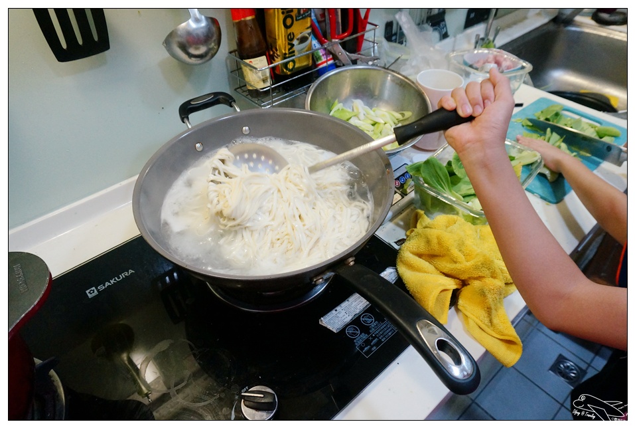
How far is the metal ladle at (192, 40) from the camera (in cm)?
91.2
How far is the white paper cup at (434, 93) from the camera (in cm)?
118.8
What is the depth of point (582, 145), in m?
1.140
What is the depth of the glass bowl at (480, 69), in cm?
139.8
